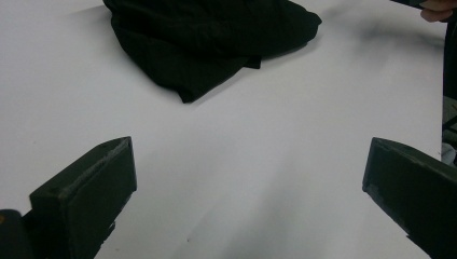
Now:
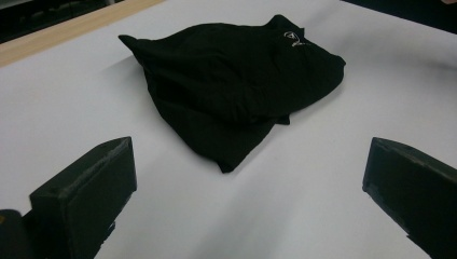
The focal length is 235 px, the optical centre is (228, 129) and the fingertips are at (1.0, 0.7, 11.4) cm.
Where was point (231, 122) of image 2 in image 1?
[195, 50]
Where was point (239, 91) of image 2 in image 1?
[205, 22]
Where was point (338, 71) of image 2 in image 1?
[313, 27]
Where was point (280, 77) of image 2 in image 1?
[251, 17]
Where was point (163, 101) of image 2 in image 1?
[124, 30]
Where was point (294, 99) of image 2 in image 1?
[264, 40]
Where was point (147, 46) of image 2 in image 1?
out of view
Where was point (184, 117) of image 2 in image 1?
[145, 44]
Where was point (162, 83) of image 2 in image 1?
[126, 16]
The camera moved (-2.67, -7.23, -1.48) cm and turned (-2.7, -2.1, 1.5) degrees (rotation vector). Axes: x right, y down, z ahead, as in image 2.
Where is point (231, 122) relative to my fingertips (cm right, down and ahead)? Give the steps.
In image 1: (195, 50)
Lens distortion: small
With the camera's turn undone = (195, 50) rotated by (2.7, 2.1, -1.5) degrees = (201, 39)
Disparity in y = 39 - 122 = -83 px
Pixels from centre = 39 - 129 = -90 px
Depth = (focal length × move down - pixels from centre × move ahead) / disparity = (235 × (-7.23) - (-90) × (-1.48)) / (-83) = (-1699.05 - 133.2) / (-83) = -1832.25 / (-83) = 22.1 cm
Right of the camera = (x - centre x) × depth / focal length = (231 - 228) × 22.1 / 235 = 0.3 cm
Down from the camera = (y - centre y) × depth / focal length = (122 - 129) × 22.1 / 235 = -0.7 cm
Offset = (right, down, depth) - fingertips = (0.3, -0.7, 22.1) - (1.0, 0.7, 11.4) = (-0.7, -1.4, 10.7) cm
Between the fingers? no
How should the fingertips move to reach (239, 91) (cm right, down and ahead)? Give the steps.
In image 1: (205, 22)
Lens distortion: small
With the camera's turn undone = (205, 22) rotated by (2.7, 2.1, -1.5) degrees = (210, 9)
Disparity in y = 9 - 91 = -82 px
Pixels from centre = 9 - 129 = -120 px
Depth = (focal length × move down - pixels from centre × move ahead) / disparity = (235 × (-7.23) - (-120) × (-1.48)) / (-82) = (-1699.05 - 177.6) / (-82) = -1876.65 / (-82) = 22.9 cm
Right of the camera = (x - centre x) × depth / focal length = (239 - 228) × 22.9 / 235 = 1.1 cm
Down from the camera = (y - centre y) × depth / focal length = (91 - 129) × 22.9 / 235 = -3.7 cm
Offset = (right, down, depth) - fingertips = (1.1, -3.7, 22.9) - (1.0, 0.7, 11.4) = (0.1, -4.4, 11.5) cm
Between the fingers? no
